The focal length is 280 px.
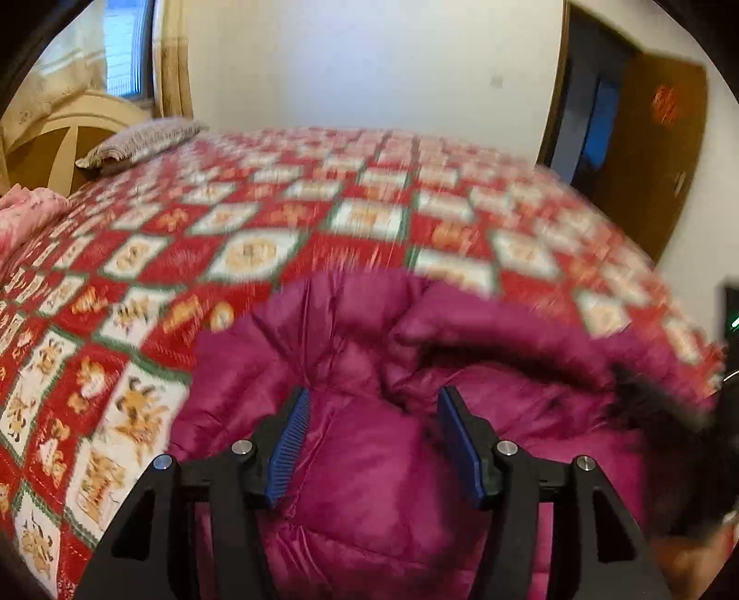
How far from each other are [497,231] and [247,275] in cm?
31.9

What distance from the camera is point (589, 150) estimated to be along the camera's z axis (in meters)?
2.385

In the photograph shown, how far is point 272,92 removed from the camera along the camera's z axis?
55.19 inches

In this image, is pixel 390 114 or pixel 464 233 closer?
pixel 464 233

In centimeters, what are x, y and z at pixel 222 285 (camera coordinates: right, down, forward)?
(-13.7, -3.1, 23.5)

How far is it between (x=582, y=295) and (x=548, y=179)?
70.0cm

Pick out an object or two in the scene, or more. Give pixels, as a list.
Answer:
- striped pillow (138, 140)

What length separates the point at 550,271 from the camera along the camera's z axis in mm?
299

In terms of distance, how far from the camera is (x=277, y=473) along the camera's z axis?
7.1 cm

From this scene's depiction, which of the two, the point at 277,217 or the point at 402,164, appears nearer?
the point at 277,217

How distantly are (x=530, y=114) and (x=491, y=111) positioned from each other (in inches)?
11.80

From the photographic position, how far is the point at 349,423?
0.140 meters

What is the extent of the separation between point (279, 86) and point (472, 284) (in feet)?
6.681

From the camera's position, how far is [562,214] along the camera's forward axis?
466 millimetres

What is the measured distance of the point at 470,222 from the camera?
367 millimetres

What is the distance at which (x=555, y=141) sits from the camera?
2.531 m

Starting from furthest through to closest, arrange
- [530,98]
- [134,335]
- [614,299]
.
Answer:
1. [530,98]
2. [614,299]
3. [134,335]

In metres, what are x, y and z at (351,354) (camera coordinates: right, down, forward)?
(-0.012, 0.021, 0.169)
